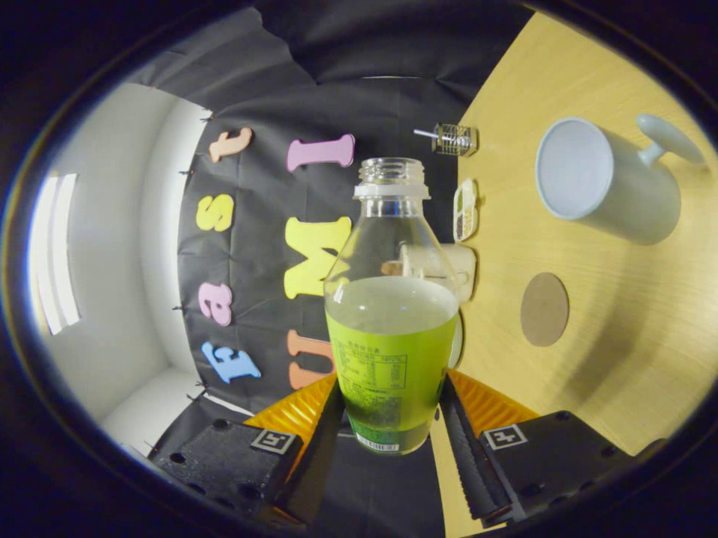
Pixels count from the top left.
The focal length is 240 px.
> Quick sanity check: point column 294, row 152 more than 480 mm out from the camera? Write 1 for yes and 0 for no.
1
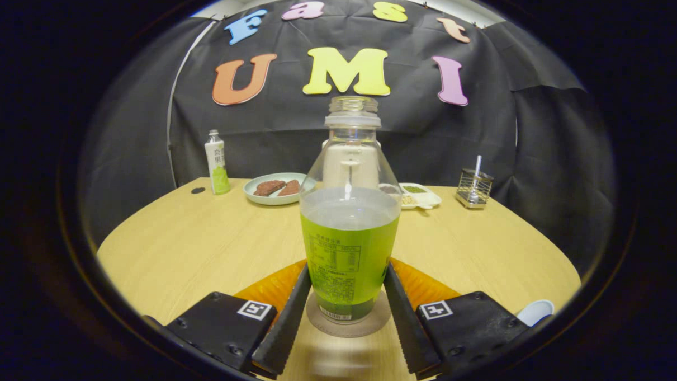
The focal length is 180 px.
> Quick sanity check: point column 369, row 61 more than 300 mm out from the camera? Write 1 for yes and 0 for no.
1
